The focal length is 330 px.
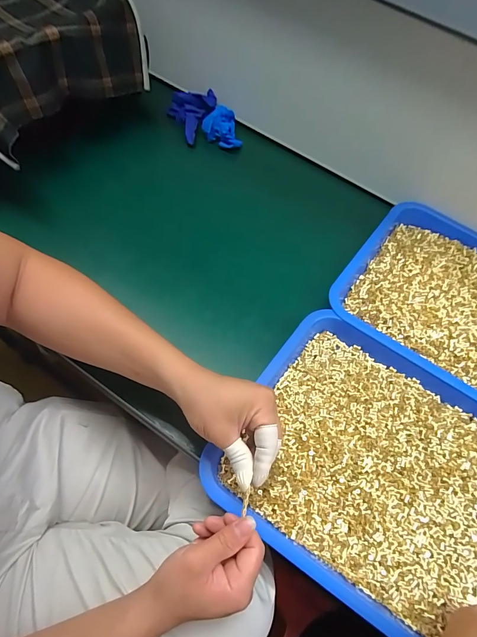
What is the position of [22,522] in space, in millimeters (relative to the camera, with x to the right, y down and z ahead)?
(-250, 241, 356)

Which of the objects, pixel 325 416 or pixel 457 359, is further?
pixel 457 359

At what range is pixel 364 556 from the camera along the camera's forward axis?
313 mm

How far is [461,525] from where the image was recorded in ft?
1.095

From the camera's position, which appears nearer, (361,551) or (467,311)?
(361,551)

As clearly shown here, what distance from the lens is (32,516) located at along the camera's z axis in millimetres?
365

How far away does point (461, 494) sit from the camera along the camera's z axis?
0.351 metres

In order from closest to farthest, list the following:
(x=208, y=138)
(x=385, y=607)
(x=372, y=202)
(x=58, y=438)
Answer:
(x=385, y=607)
(x=58, y=438)
(x=372, y=202)
(x=208, y=138)

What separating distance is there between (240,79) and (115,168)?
27.6 cm

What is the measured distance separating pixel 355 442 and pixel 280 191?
48.5 centimetres

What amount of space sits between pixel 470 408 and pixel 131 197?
24.55 inches

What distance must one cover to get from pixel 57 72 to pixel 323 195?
0.443m

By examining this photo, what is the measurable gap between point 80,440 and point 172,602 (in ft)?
0.863

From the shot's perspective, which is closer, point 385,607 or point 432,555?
point 385,607

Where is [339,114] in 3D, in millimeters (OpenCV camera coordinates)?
(177, -329, 650)

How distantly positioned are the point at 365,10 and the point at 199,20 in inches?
11.74

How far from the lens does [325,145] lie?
0.714 m

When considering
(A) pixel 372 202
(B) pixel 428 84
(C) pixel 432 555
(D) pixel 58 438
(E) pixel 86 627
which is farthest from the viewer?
(A) pixel 372 202

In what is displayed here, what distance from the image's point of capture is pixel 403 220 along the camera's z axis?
602mm

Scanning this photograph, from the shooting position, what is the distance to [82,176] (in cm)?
64.0

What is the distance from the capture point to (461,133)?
2.051 feet

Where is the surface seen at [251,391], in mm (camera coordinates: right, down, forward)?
(13, 75, 311)

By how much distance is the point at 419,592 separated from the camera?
295 millimetres
